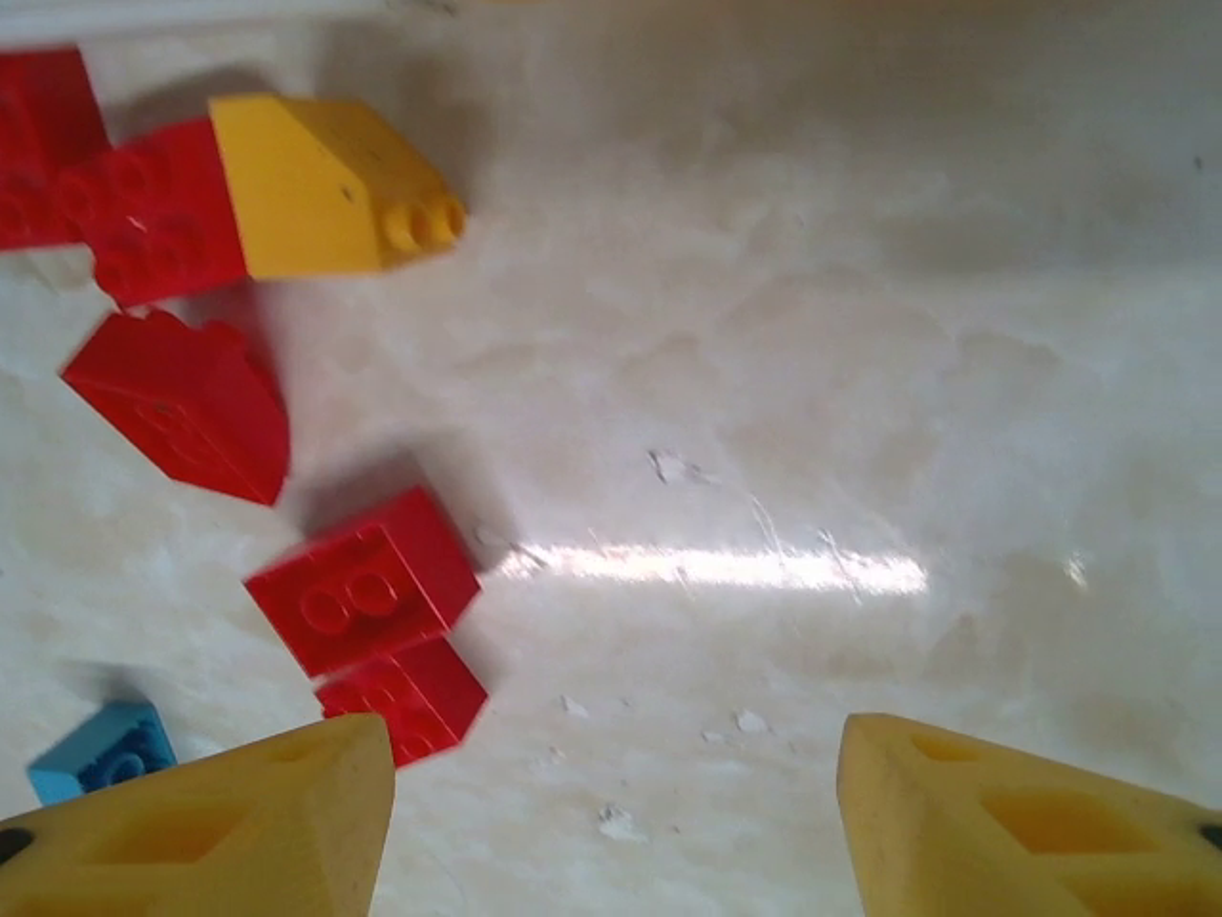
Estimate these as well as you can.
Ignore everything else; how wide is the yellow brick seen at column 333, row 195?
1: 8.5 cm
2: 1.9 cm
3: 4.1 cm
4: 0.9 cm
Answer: 3
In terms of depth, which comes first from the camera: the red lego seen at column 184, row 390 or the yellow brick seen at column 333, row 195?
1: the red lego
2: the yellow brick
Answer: 2
